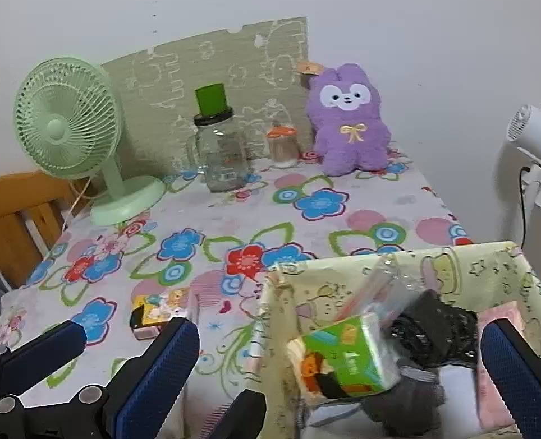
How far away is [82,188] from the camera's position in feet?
2.399

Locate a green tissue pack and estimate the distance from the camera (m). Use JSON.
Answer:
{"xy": [351, 352], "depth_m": 0.203}

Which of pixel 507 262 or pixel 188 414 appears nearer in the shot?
pixel 507 262

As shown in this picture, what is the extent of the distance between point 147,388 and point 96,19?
75.7cm

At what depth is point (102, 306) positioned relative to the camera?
0.410 m

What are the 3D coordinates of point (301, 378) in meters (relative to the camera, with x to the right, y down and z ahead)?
(0.018, 0.113, 0.227)

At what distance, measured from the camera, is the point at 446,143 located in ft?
2.262

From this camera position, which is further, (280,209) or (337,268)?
(280,209)

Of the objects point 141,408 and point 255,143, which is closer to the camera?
point 141,408

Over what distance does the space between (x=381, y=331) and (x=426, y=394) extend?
0.184 ft

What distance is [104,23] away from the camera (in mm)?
580

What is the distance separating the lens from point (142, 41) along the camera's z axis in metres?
0.606

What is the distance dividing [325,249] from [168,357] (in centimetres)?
33.8

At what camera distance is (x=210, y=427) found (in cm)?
24.8

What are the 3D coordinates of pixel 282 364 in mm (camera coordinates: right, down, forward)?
(5, 97, 219)

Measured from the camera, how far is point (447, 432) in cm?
18.7

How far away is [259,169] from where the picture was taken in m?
0.670

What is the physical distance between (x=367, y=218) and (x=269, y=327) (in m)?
0.284
